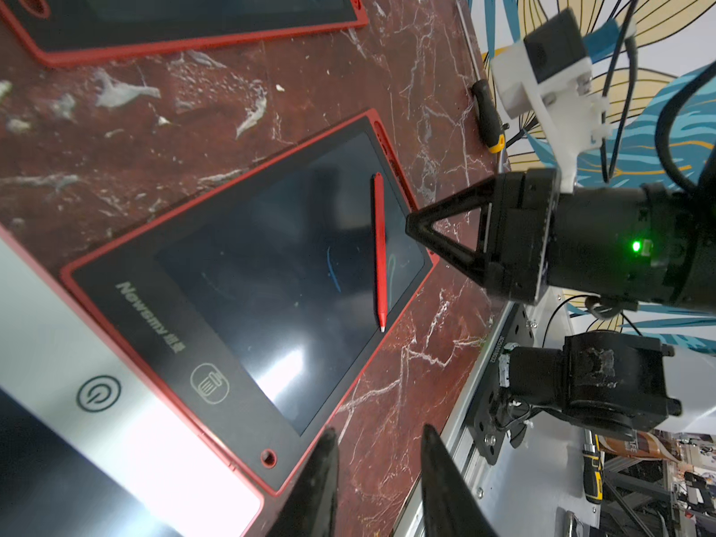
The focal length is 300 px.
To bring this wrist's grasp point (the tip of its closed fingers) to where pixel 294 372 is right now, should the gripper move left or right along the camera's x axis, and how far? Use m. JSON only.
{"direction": "left", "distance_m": 0.044}

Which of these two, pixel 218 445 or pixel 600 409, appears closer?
pixel 218 445

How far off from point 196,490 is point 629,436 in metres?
0.34

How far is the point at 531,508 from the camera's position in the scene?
0.39 metres

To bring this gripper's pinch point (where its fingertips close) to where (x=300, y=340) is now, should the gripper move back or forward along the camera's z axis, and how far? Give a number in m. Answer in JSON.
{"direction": "forward", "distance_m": 0.092}

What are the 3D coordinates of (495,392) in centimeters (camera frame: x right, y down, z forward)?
(16.0, 13.4, 33.7)

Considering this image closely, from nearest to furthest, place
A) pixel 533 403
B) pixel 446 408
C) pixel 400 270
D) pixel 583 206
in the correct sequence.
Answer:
1. pixel 583 206
2. pixel 400 270
3. pixel 446 408
4. pixel 533 403

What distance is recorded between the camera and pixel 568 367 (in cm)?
30.1

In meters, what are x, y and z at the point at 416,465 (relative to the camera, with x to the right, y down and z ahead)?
(0.050, 0.157, 0.252)

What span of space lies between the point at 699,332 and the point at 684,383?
15.34 inches

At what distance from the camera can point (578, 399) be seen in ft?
0.91

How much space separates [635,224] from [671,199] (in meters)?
0.02

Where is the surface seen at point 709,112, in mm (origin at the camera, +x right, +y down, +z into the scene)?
(454, -188, 354)

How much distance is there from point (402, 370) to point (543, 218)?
0.530ft

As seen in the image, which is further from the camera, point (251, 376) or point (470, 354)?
point (470, 354)

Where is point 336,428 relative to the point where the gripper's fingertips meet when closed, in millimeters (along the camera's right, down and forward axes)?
(-21, 50, 108)

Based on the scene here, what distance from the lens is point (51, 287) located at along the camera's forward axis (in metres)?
0.12

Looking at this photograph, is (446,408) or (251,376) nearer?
(251,376)

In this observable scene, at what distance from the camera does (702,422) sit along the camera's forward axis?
0.23 metres

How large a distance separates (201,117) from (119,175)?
4.9 cm

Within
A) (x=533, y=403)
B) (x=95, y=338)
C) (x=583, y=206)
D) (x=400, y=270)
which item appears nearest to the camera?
(x=95, y=338)

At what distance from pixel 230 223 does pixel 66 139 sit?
0.219 feet

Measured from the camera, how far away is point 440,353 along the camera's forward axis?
29.1 cm

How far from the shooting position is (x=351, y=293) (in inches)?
8.54

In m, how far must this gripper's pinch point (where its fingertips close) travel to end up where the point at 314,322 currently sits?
0.11

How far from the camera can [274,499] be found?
0.17 m

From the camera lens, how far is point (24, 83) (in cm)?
12.3
